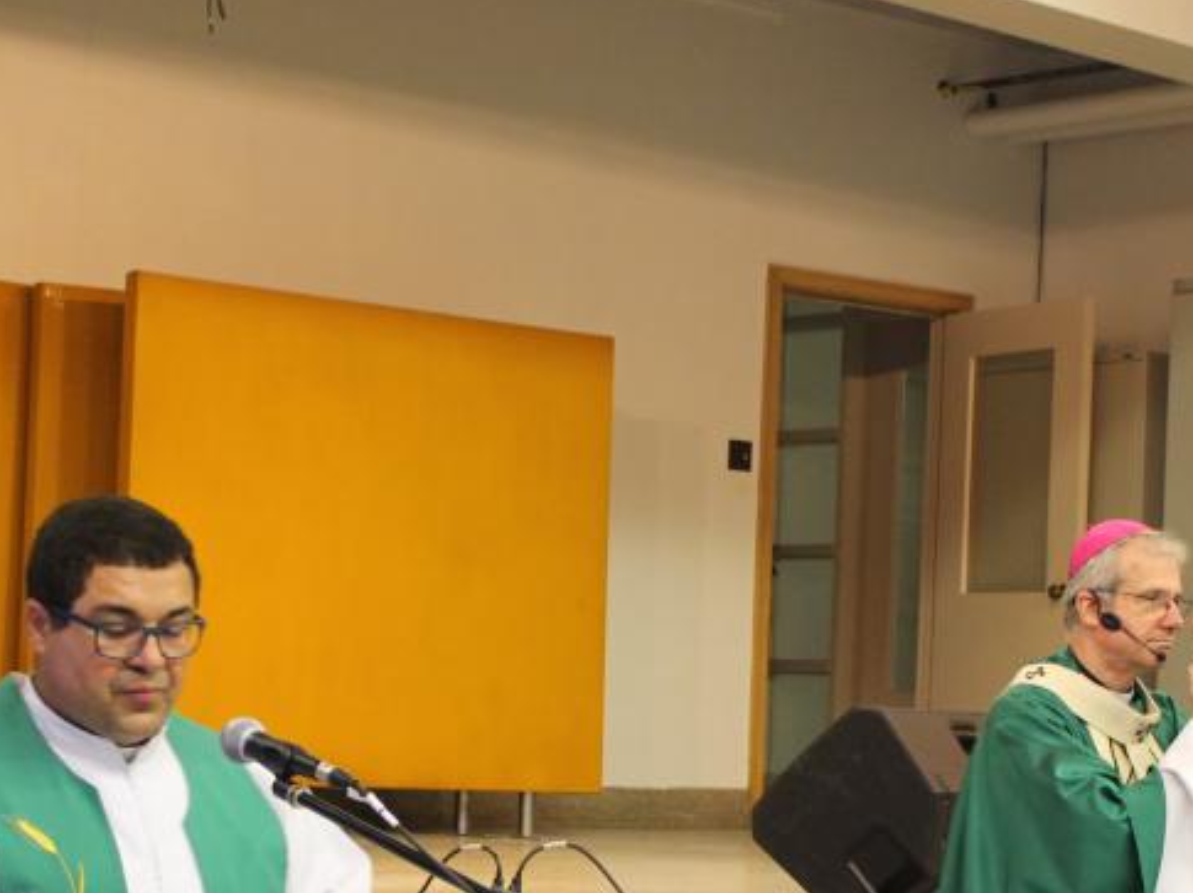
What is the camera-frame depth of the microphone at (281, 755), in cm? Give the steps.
Edge pixels: (229, 721), (356, 784)
True size across the view ≈ 13.2 cm
Size in pixels = √((356 − 229)² + (784 − 721)²) = 142 px
Focal length ≈ 2750 px
Distance = focal length × true size ÷ size in pixels = 2750 × 13.2 ÷ 142 = 255.6 cm
